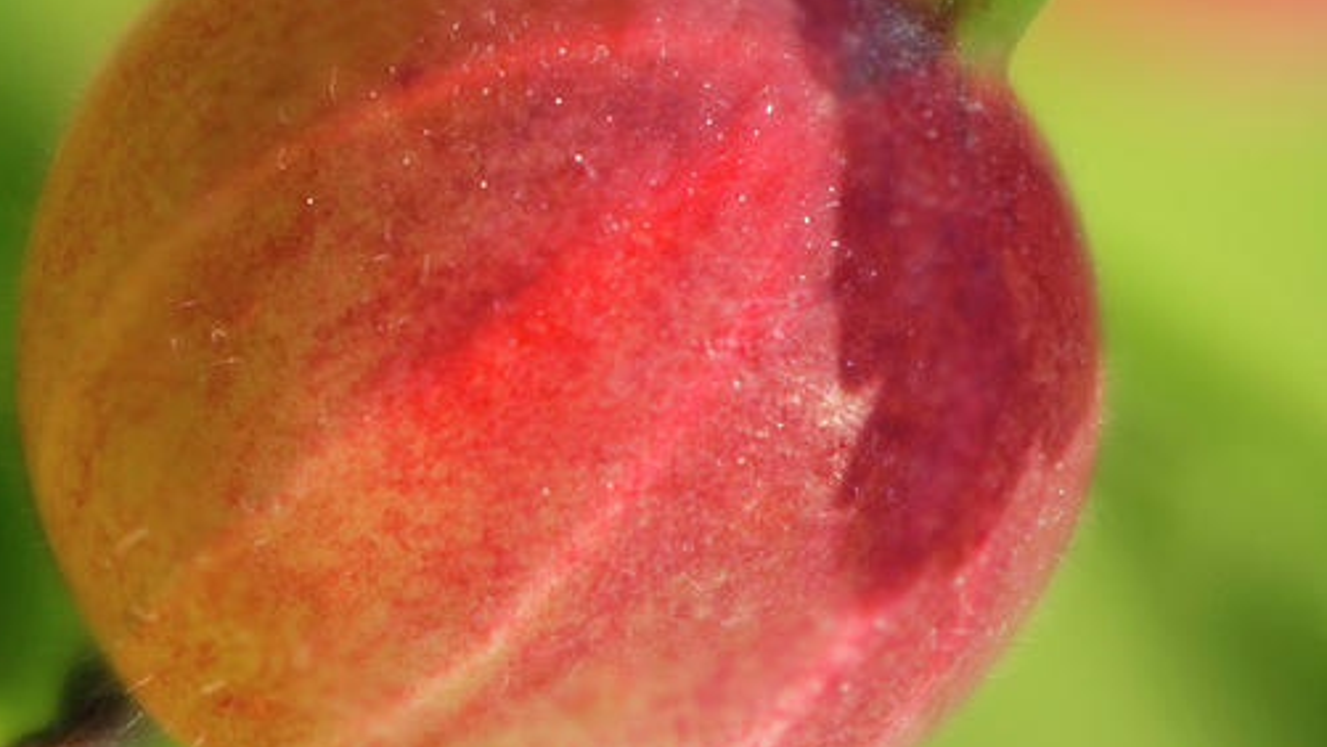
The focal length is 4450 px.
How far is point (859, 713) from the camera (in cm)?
7.1
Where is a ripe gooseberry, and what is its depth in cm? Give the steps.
Pixel: (554, 358)
Endpoints: (30, 295), (1095, 422)
Size in pixels = sqrt((1095 - 30)**2 + (422 - 295)**2) = 1073 px
Physical size ~ 1.7 cm
Depth = focal length * physical size / size in pixels = 4450 * 1.7 / 1073 = 7.1 cm
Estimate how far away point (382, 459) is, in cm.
6.9
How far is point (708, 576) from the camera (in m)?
0.069
